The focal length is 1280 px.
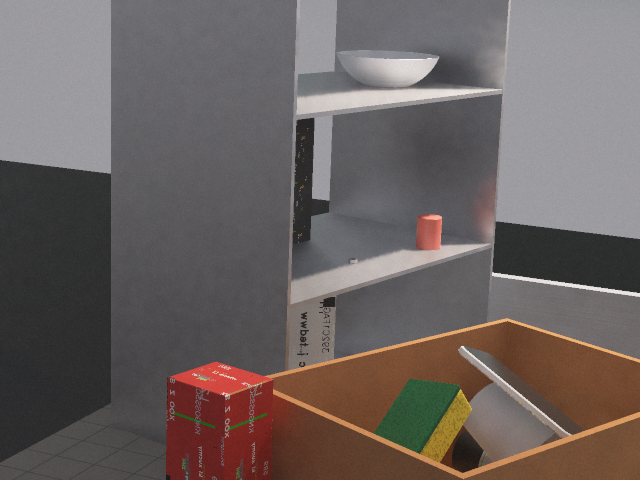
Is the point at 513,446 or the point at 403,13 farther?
the point at 403,13

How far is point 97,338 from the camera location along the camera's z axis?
400.0cm

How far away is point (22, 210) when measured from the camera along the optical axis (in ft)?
19.13

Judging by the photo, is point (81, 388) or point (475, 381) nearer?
point (475, 381)

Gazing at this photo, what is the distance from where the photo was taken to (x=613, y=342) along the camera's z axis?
179.6cm

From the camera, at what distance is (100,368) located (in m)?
3.72

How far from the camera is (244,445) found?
3.921ft

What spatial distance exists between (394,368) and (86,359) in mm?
2512

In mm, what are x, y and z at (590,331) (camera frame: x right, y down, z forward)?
(383, 130, 1807)

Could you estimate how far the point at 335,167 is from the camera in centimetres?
188.2

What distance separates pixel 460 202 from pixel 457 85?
16.1 cm

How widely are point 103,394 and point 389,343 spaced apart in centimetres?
180.2

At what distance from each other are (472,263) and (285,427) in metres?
0.59

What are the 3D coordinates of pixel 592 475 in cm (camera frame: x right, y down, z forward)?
(25.5, 22.0, 119.3)

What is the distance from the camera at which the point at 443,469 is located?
1.09 meters

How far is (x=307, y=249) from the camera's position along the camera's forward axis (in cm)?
166.3

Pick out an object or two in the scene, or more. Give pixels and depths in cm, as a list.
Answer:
- bowl (387, 68): 163.1 cm
- phone (521, 392): 130.0 cm

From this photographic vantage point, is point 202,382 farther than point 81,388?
No
